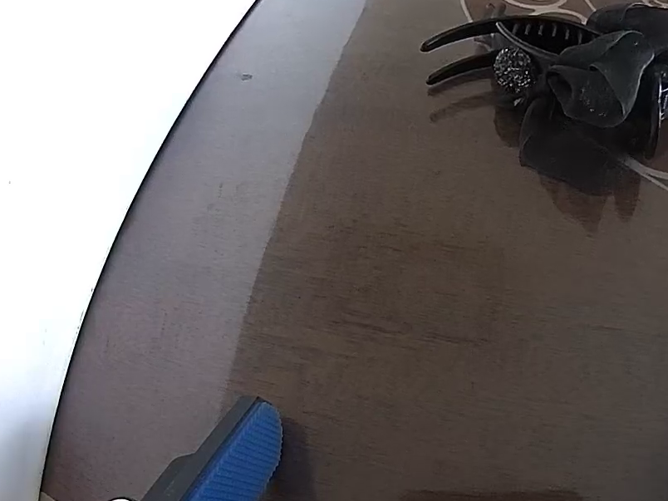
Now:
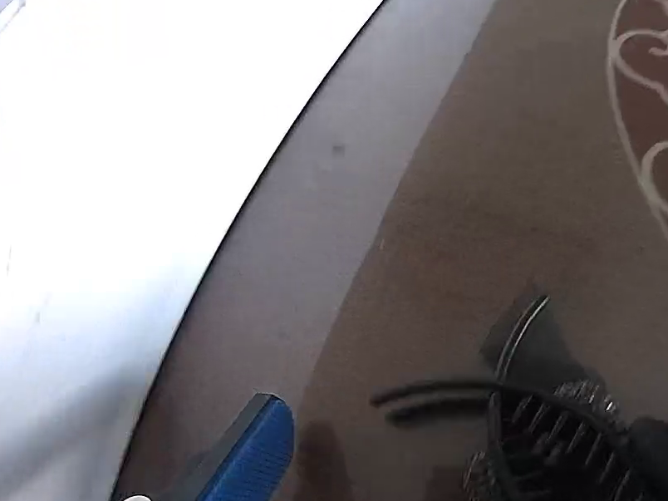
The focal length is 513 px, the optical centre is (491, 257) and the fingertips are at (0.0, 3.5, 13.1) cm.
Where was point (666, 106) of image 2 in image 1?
[508, 4]
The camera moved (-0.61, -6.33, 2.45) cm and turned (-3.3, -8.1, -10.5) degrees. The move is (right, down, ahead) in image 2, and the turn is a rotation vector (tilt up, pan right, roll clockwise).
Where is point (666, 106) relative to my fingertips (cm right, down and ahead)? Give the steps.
Match in image 1: (508, 4)
Lens distortion: too large to triangulate
Depth ~ 17.4 cm
Right of the camera ~ 6.4 cm
Down from the camera ~ -5.5 cm
Offset = (right, down, depth) - fingertips = (6.4, -5.5, 17.4) - (0.0, 3.5, 13.1) = (6.4, -9.0, 4.3) cm
Between the fingers? no
